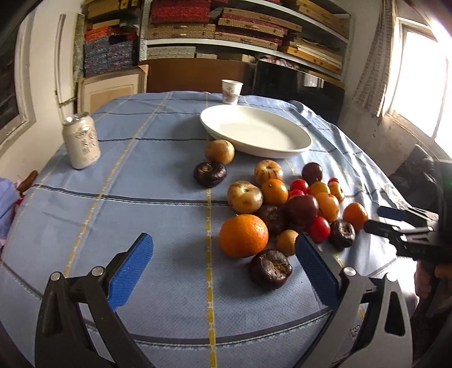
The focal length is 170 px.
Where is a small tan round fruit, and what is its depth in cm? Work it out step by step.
Location: (245, 197)
Edges: (228, 188), (260, 206)
Apparent size = √((260 − 228)² + (206 − 188)²) = 37 px
True size ≈ 4.4 cm
Distance from the camera = focal length × true size / apparent size = 170 × 4.4 / 37 = 20.2 cm
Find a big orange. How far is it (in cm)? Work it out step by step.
Location: (243, 234)
Edges: (219, 235), (268, 235)
Apparent size = 268 − 219 = 49 px
True size ≈ 4.7 cm
Distance from the camera = focal length × true size / apparent size = 170 × 4.7 / 49 = 16.3 cm
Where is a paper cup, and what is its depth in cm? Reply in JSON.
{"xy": [231, 87], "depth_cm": 53.2}
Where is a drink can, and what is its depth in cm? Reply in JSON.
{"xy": [79, 130], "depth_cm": 19.7}
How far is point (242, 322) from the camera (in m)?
0.111
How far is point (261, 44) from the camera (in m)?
1.049
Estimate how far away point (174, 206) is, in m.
0.212
